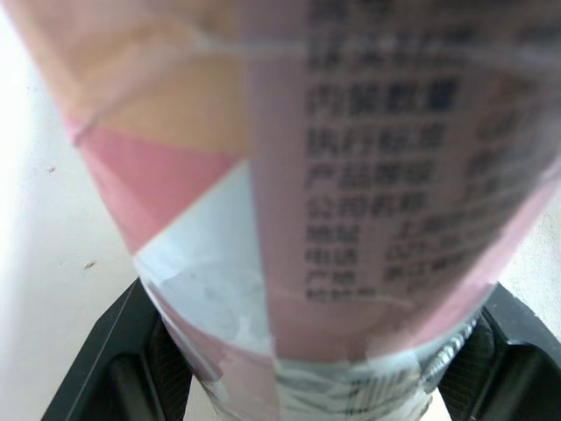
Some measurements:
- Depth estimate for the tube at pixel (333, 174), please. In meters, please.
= 0.043
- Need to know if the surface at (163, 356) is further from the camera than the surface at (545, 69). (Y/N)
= Y
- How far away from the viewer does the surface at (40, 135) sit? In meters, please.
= 0.147
